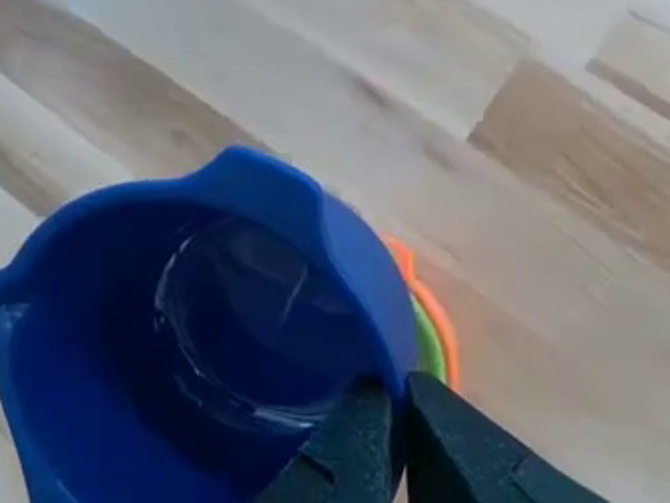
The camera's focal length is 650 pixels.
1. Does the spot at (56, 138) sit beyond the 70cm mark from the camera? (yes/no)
no
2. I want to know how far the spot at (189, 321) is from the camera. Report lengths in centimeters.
~14.7cm
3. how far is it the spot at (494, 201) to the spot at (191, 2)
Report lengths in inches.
~6.1in
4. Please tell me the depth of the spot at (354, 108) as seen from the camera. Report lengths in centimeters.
~26.1cm
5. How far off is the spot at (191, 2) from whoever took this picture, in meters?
~0.284m
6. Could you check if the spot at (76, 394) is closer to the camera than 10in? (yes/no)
yes
